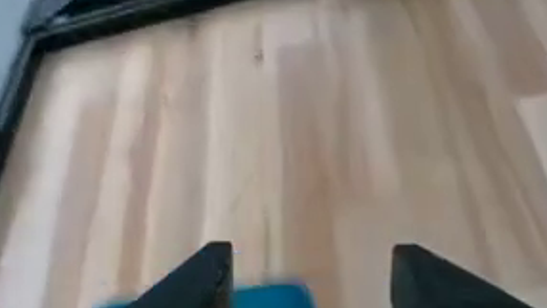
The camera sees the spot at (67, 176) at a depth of 50 cm.
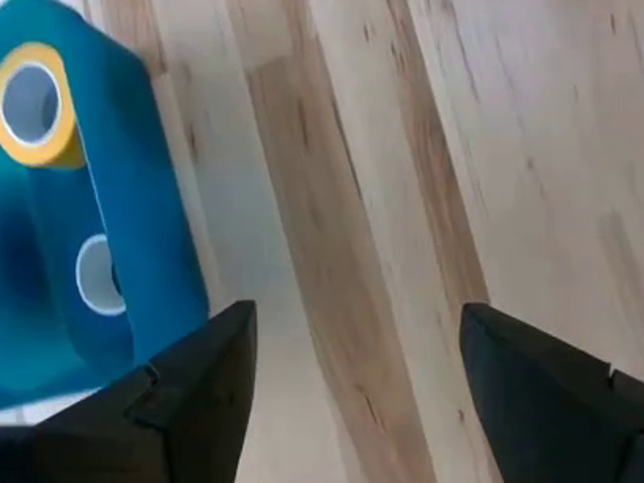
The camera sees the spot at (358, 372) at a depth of 25 cm.
